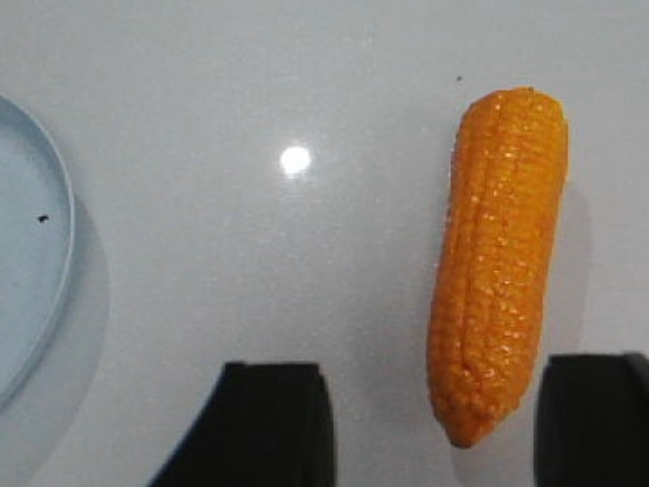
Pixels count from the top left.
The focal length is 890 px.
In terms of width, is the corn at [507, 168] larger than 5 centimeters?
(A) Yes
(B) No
(B)

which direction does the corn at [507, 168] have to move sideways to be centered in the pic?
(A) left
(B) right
(A)

